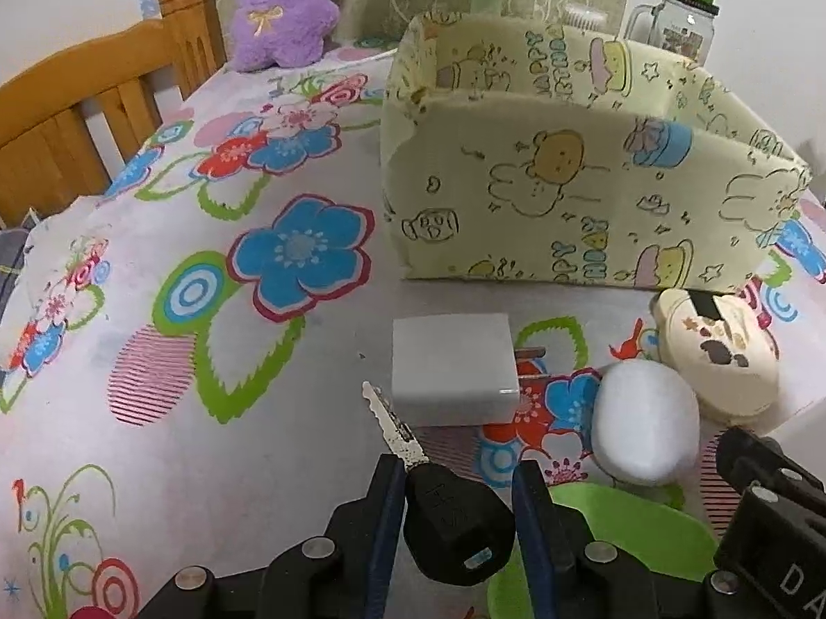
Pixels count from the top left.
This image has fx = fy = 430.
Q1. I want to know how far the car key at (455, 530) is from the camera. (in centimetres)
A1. 10.2

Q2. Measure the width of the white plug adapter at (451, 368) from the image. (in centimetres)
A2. 4.5

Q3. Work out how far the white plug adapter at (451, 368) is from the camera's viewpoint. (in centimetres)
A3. 15.3

